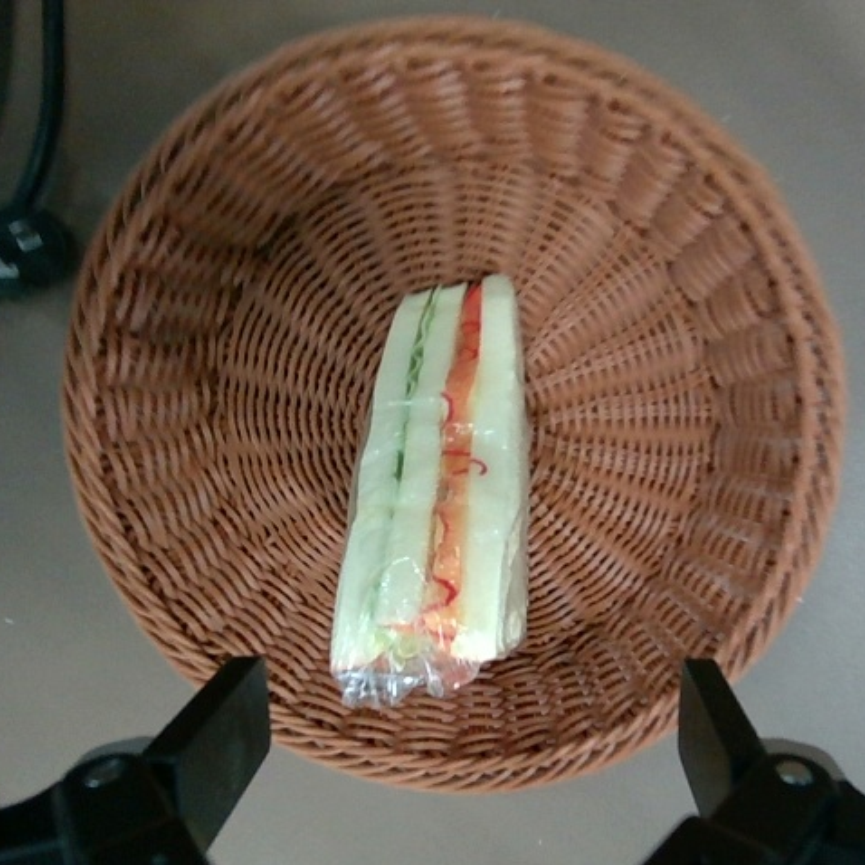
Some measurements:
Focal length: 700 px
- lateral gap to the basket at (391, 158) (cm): left by 4.3
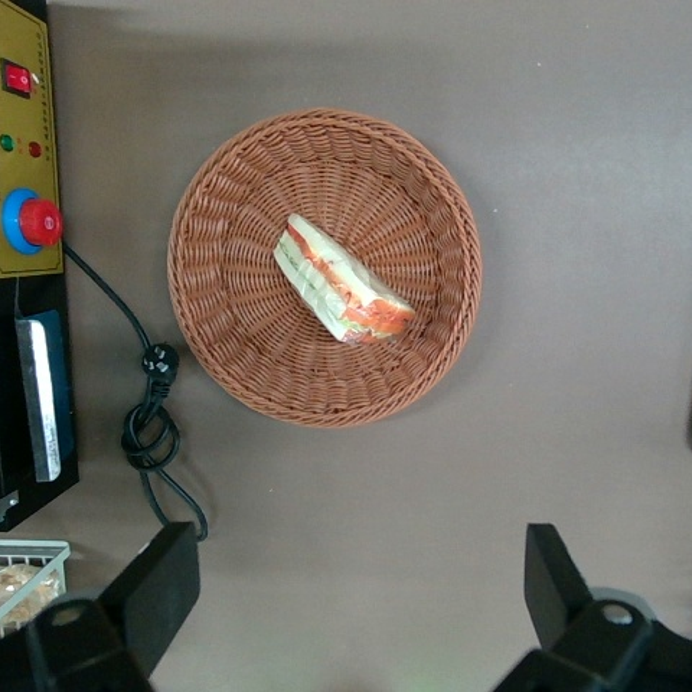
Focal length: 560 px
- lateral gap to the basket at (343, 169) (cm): left by 4.7
